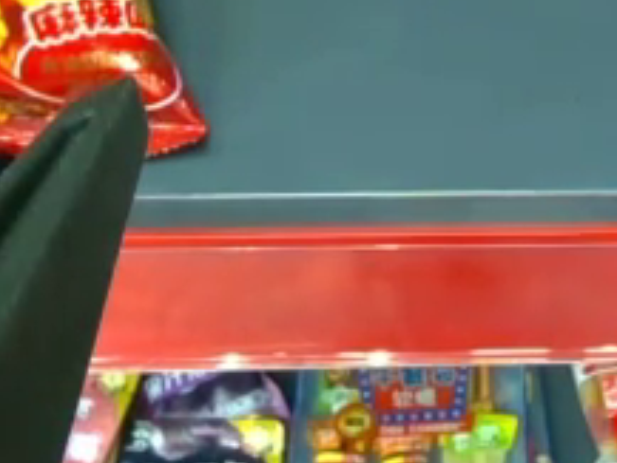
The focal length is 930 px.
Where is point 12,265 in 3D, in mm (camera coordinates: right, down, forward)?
(-28, 3, 95)

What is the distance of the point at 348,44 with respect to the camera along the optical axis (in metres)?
0.26

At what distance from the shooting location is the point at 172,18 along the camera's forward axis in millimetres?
277

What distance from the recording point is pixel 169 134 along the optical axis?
0.767 ft

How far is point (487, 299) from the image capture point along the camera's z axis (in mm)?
221

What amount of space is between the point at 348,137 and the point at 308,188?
0.067ft

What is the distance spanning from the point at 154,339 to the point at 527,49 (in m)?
0.12

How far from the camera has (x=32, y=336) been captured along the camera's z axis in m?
0.09

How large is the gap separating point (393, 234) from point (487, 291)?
2.7 centimetres

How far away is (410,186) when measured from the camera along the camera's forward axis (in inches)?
8.71

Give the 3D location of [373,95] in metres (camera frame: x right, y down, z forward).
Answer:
(0.018, -0.036, 0.245)

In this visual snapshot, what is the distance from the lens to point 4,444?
0.09m

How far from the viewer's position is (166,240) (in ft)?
0.74

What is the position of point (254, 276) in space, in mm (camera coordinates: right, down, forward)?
(-12, 11, 225)

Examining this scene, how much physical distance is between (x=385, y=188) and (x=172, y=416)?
1.294 feet

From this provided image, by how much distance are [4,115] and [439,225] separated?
110mm

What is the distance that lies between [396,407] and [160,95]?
0.35 metres

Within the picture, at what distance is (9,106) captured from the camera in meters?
0.23
